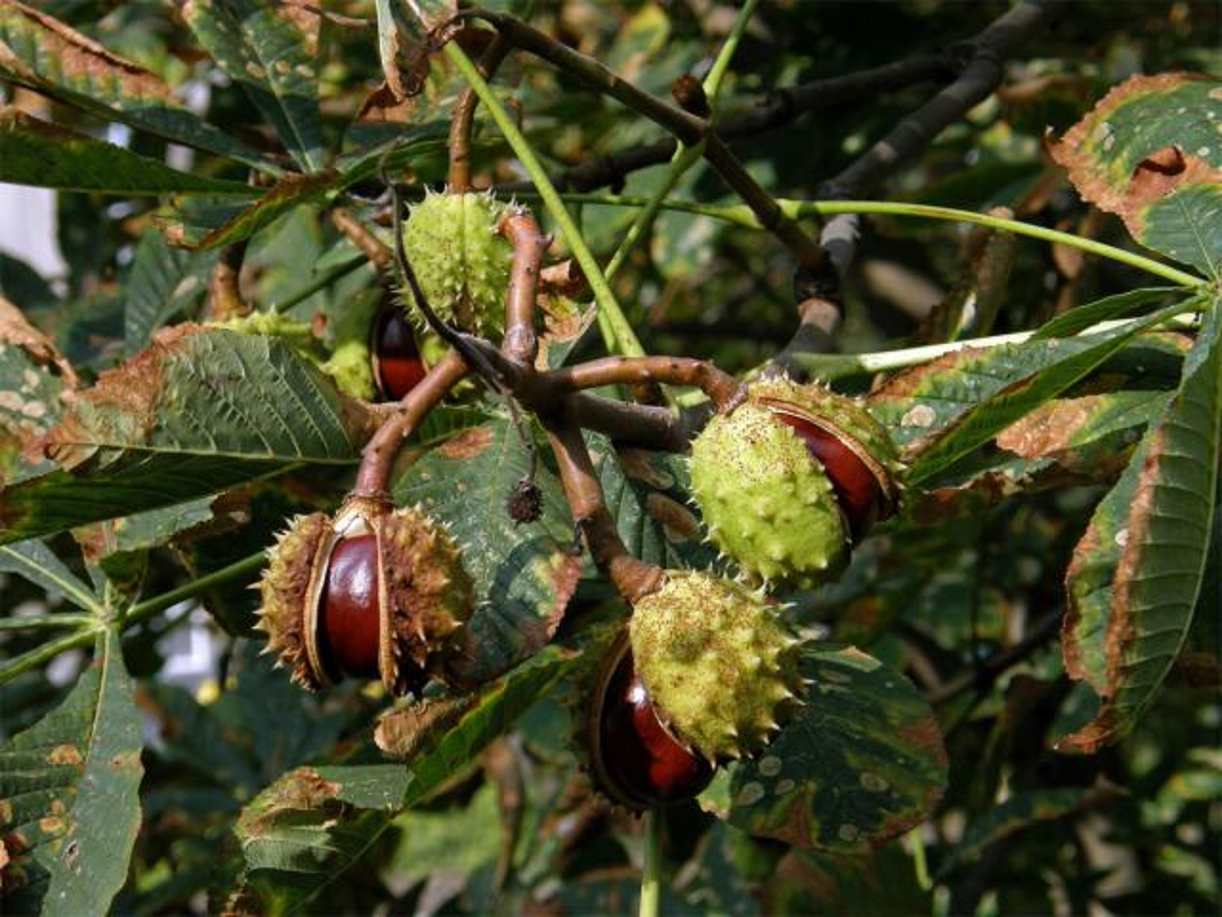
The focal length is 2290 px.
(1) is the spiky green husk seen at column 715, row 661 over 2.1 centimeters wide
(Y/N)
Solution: Y
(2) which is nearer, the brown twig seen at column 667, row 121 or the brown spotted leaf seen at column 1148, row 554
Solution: the brown spotted leaf
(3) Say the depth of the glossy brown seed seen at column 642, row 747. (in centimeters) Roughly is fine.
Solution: around 57 centimeters
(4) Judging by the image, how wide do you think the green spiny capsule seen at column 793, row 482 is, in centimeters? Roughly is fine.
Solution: around 5 centimeters
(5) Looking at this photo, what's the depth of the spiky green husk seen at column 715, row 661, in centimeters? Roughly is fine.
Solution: around 53 centimeters
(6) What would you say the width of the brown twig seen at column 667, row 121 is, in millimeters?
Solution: around 7 millimeters
